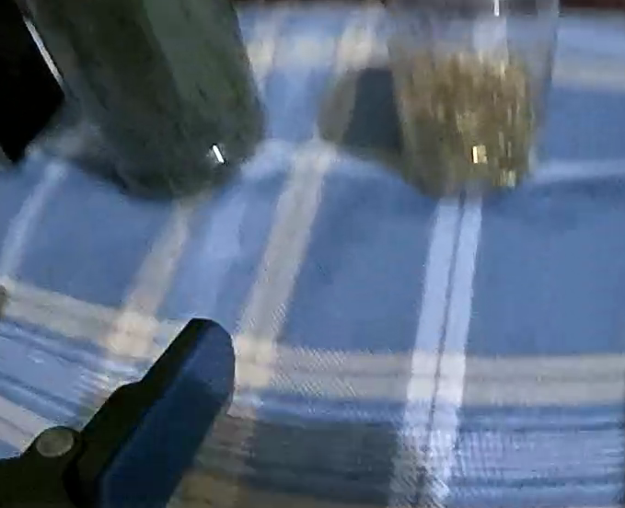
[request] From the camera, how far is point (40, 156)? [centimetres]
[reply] 20.4 centimetres
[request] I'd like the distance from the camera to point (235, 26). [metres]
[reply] 0.152 metres
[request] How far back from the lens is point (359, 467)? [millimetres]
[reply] 120 millimetres
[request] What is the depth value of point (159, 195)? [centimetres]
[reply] 17.6 centimetres
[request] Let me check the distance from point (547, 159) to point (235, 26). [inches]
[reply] 3.9 inches
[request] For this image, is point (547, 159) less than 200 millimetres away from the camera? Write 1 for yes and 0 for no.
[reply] 1
